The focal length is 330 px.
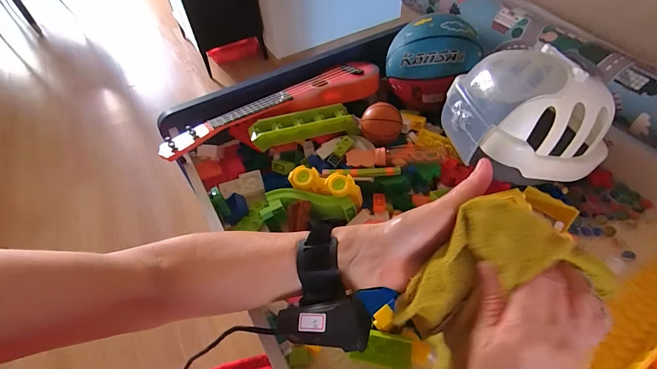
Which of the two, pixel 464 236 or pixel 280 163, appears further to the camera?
pixel 280 163

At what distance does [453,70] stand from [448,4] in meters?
0.215

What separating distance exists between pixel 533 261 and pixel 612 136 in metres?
0.383

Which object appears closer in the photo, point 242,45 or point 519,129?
point 519,129

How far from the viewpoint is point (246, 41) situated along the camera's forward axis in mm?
1911

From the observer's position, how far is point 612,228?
1.407 feet

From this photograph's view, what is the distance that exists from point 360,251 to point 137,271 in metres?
0.188

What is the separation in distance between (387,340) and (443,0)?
58.7 cm

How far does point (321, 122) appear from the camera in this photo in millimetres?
486

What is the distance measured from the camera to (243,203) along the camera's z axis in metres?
0.477

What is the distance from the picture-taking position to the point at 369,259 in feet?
0.914

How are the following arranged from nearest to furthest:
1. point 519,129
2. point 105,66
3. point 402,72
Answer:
point 519,129
point 402,72
point 105,66

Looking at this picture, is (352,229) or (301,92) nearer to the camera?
(352,229)

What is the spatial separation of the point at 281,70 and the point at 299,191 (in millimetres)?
245

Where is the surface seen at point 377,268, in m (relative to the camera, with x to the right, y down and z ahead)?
(0.040, 0.070, 0.275)

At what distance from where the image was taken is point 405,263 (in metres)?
0.270

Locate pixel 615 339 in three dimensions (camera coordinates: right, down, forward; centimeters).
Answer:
(30.5, 16.5, 35.4)

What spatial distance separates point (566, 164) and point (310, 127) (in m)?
0.325

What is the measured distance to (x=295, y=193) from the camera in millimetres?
452

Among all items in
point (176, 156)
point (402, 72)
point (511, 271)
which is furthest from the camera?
point (402, 72)

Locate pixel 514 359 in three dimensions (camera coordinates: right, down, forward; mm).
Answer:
(116, 110, 208)

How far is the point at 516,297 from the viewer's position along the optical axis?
0.714 ft

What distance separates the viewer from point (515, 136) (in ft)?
1.194
